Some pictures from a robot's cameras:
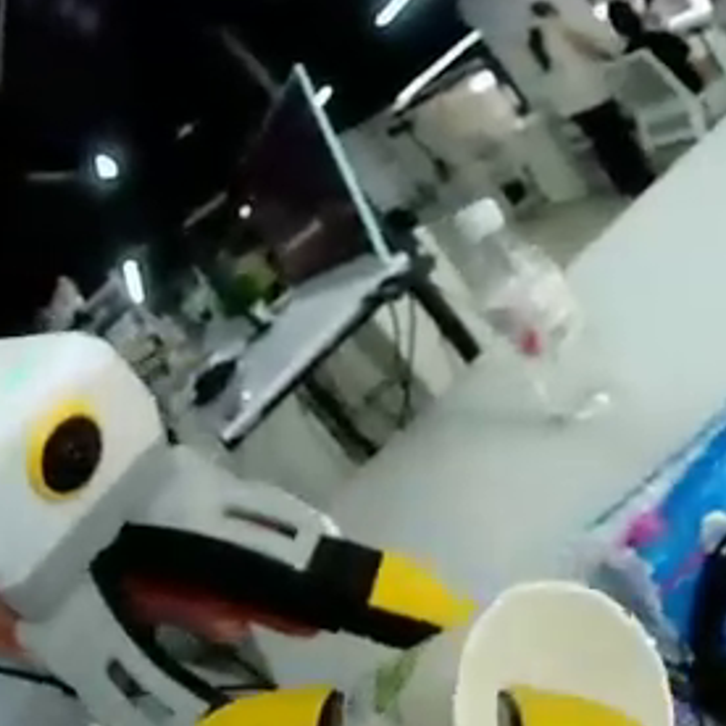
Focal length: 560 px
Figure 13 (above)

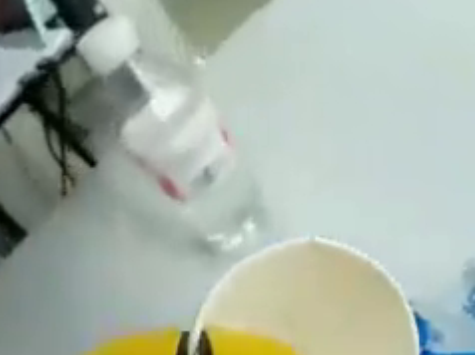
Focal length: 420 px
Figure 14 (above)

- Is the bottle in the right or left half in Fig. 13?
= right
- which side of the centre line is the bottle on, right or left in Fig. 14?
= left
